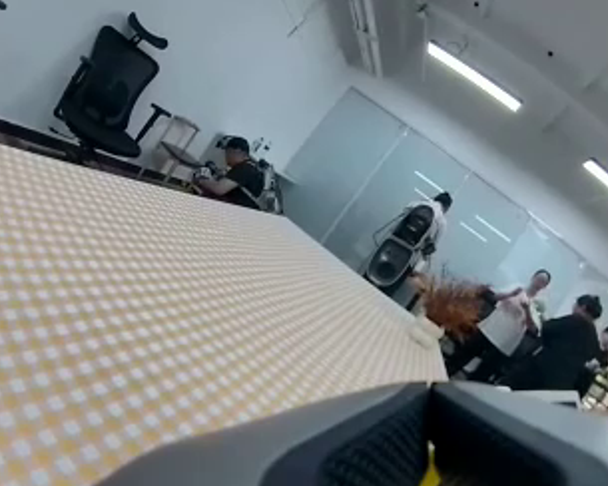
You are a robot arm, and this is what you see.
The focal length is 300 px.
nearer to lens (the spot at x=196, y=40 / the spot at x=311, y=30): The spot at x=196, y=40
the spot at x=379, y=78 to the spot at x=427, y=140 dist: 1.17 metres
the spot at x=427, y=140 camera range: 3.56 metres
the spot at x=529, y=198 depth: 3.10 metres
depth of the spot at x=363, y=150: 3.84 metres
depth at the spot at x=379, y=78: 3.83 metres
